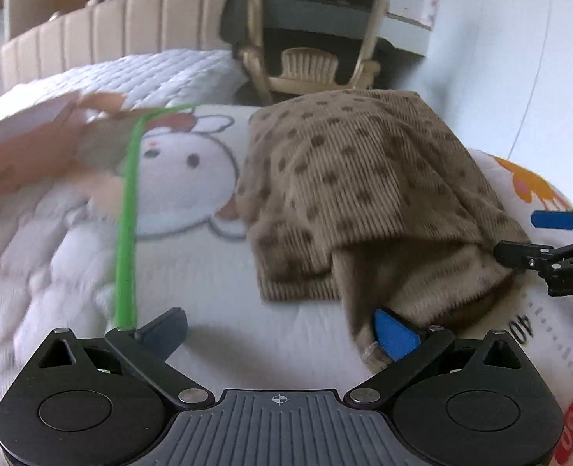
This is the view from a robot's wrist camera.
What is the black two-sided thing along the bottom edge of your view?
your gripper
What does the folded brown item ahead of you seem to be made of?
soft fabric
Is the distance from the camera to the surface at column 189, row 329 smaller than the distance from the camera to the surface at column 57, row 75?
Yes.
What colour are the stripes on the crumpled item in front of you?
It doesn't have stripes; it has a pattern of dark spots.
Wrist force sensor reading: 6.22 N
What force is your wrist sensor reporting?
My wrist sensor is reporting 6.22 N.
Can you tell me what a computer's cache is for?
A cache keeps frequently used data close at hand so it can be accessed faster.
